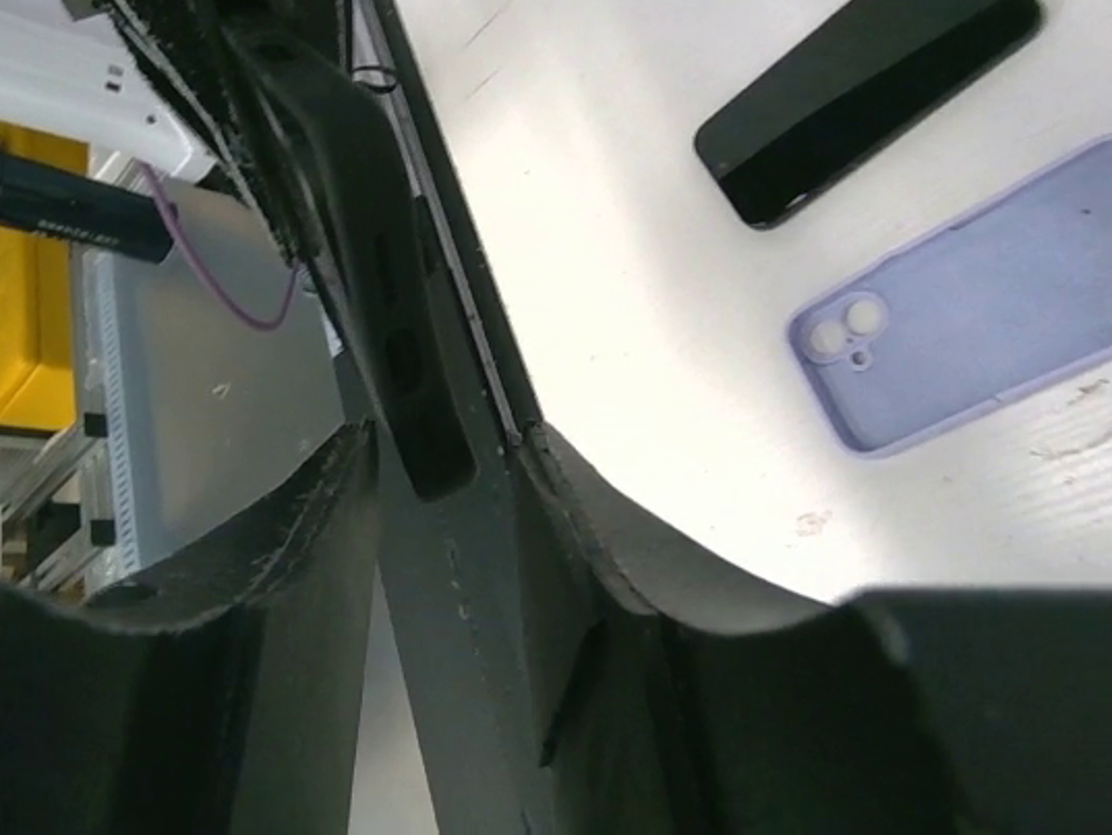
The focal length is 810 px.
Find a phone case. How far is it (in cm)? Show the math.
Location: (992, 307)
Edges: (942, 226), (1030, 392)
Size in the image = sqrt((1030 - 942)**2 + (392 - 226)**2) = 188 px
True size ~ 7.6 cm
Distance from the camera = focal length * true size / size in the image = 810 * 7.6 / 188 = 32.7 cm
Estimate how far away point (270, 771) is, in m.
0.063
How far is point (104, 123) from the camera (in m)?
0.469
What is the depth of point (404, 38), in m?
0.624
